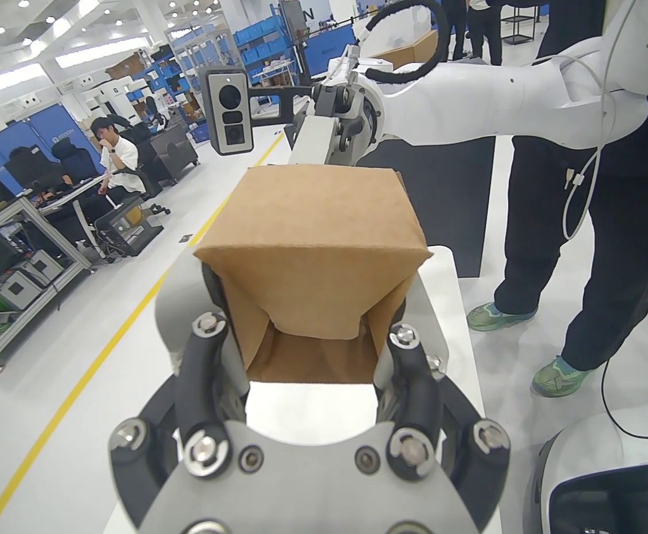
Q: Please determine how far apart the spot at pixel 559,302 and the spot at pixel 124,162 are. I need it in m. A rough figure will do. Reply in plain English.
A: A straight line from the spot at pixel 559,302 to the spot at pixel 124,162 would be 3.6 meters long.
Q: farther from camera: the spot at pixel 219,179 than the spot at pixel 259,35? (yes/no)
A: no
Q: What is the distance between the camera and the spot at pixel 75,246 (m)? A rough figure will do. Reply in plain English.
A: The z-distance from the camera to the spot at pixel 75,246 is 2.6 meters.
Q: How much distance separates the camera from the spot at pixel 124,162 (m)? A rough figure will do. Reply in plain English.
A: Looking through the camera, the spot at pixel 124,162 is about 2.6 meters away.
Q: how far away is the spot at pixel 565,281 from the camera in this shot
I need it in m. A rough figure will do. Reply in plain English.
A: Looking through the camera, the spot at pixel 565,281 is about 1.3 meters away.
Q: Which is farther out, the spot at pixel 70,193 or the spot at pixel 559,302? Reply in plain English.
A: From the camera's viewpoint, the farther of the spot at pixel 70,193 and the spot at pixel 559,302 is the spot at pixel 70,193.
